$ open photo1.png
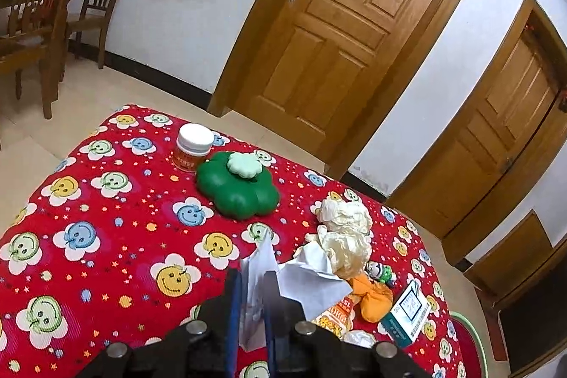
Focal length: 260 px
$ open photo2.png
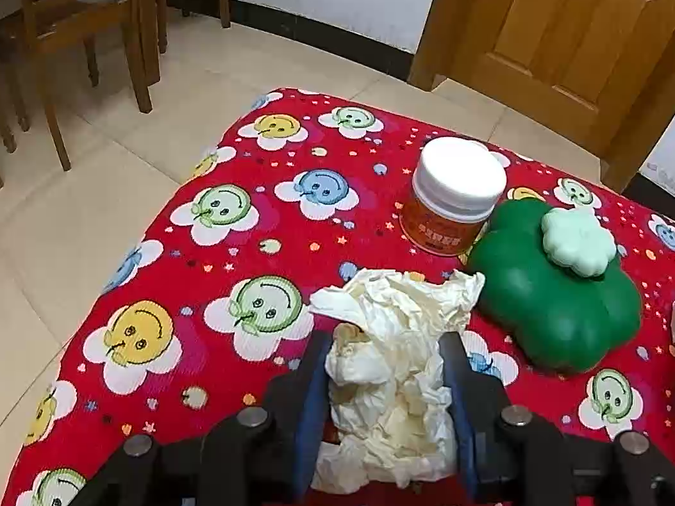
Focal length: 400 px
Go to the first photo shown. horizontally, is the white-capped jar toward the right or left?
Left

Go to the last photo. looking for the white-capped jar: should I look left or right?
Right

